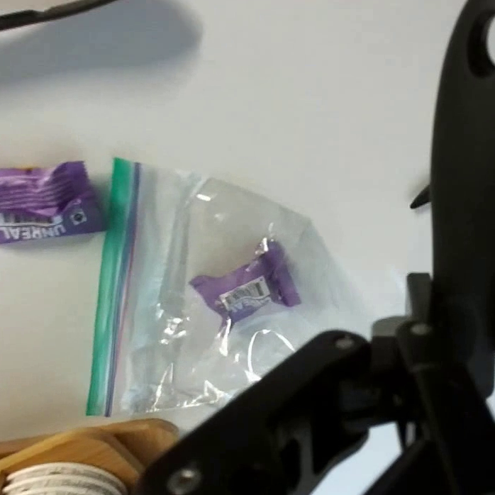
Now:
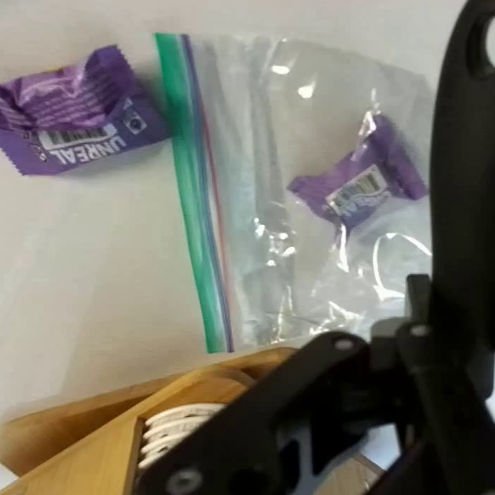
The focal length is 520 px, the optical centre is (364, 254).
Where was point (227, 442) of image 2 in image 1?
on the gripper
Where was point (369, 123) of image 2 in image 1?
[264, 246]
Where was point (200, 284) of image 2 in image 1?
[96, 352]
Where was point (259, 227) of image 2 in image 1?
[159, 311]
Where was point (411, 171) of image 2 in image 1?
[290, 284]
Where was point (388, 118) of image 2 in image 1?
[279, 244]
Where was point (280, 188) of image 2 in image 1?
[183, 282]
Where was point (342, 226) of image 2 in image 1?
[228, 319]
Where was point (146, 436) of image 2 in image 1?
[6, 490]
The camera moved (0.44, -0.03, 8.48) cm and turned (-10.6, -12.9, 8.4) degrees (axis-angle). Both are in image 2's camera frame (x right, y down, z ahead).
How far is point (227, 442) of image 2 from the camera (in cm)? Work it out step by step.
Same point in image 1: it moves with the camera, so can't triangulate
Depth ≈ 9.0 cm
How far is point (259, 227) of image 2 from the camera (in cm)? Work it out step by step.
Same point in image 1: (159, 311)
Lens distortion: small
Without the rotation = (159, 311) rotated by (10.6, 12.9, -8.4) degrees = (289, 233)
Disparity in x = 289 - 259 = 30 px
Pixels from centre = 289 - 364 = -75 px
Depth = (focal length * move right - pixels from centre * move ahead) / disparity = (520 * 0.44 - (-75) * 8.48) / 30 = (228.8 - (-636)) / 30 = 864.8 / 30 = 28.8 cm
